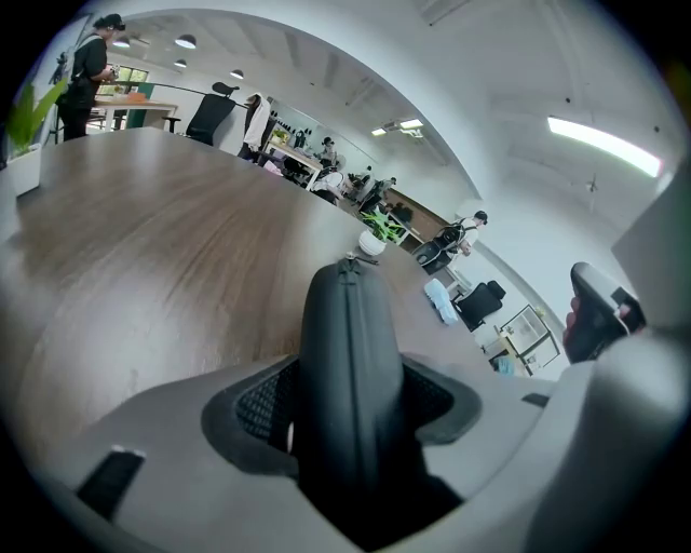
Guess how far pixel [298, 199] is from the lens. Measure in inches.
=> Approximately 15.3 inches
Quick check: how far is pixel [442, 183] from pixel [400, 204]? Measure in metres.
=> Approximately 1.422 metres
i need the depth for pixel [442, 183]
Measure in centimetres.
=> Approximately 358.8 centimetres
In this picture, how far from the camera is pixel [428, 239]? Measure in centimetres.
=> Approximately 357.9 centimetres
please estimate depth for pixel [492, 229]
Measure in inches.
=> Approximately 88.4 inches
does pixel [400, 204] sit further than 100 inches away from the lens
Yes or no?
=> Yes
